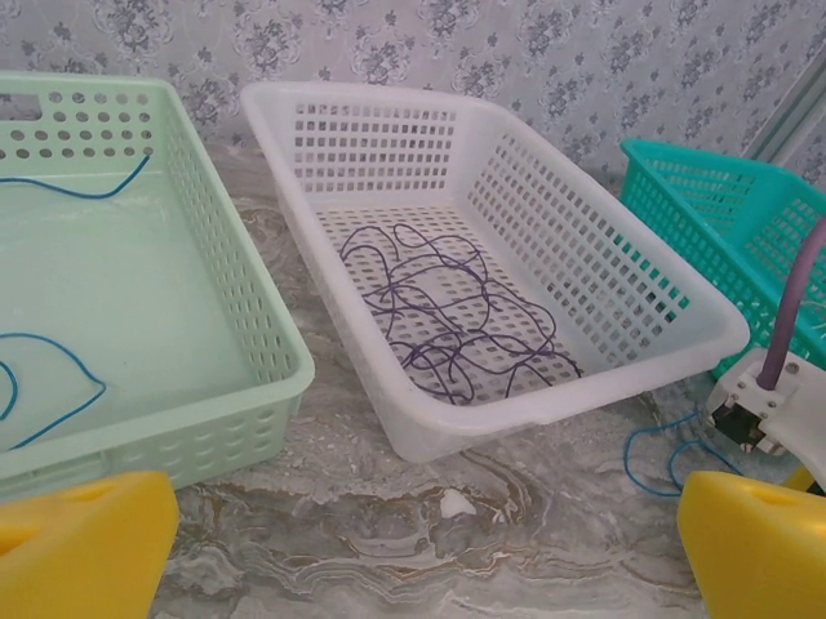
Input: Tell me whether the pale green basket at column 247, row 297 is left or right of the white basket at column 581, row 246 in the image.
Output: left
Input: Is 9 cm forward too short, in the sense that the gripper's fingertips would stop short of the pale green basket at column 247, row 297? Return a boolean.
Output: true
